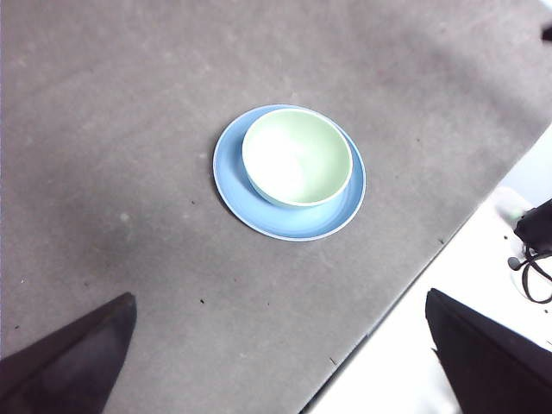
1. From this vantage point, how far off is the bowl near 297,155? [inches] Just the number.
21.0
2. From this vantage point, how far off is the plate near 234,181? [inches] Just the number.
19.8
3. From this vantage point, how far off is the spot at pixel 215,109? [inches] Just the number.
21.9
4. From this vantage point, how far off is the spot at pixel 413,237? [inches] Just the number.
20.7
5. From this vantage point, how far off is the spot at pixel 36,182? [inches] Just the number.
18.3
